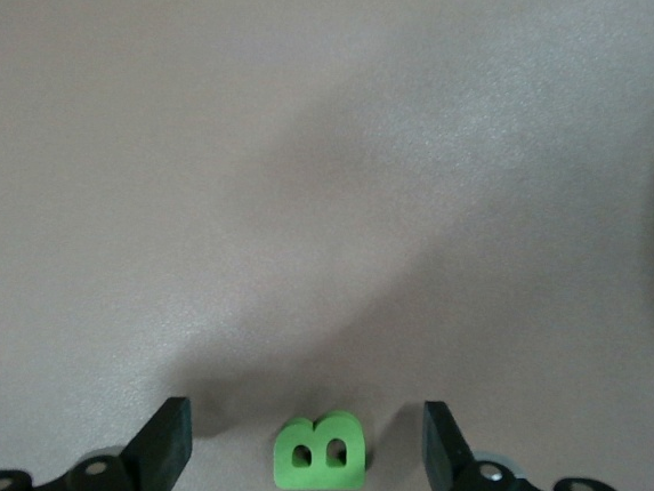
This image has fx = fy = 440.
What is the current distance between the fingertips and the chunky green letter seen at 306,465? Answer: 0.016 m
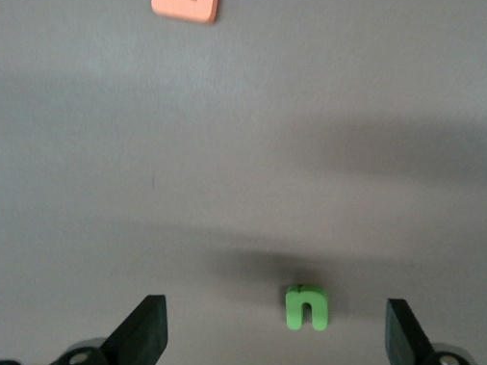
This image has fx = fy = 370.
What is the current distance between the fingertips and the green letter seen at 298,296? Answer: 0.051 m
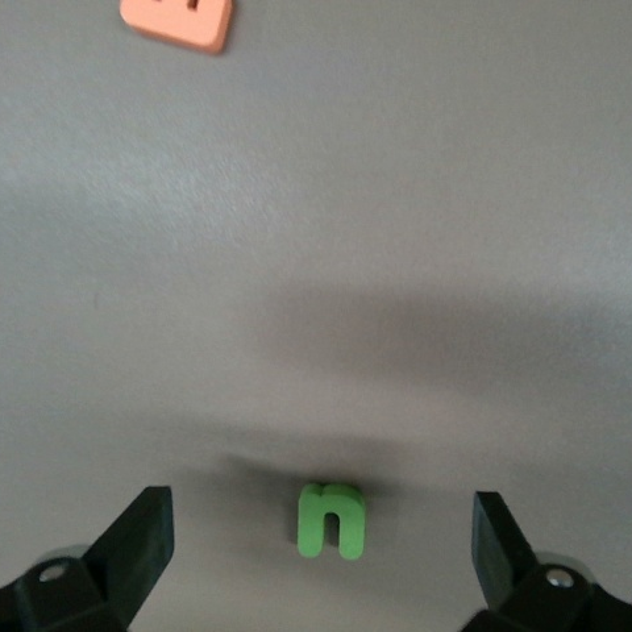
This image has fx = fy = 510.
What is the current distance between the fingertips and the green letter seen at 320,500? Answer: 0.012 m
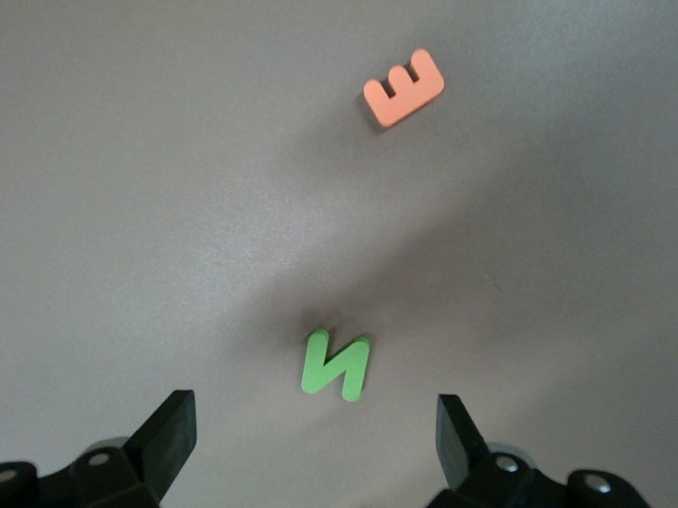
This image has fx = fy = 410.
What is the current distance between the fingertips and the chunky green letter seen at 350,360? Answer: 0.042 m
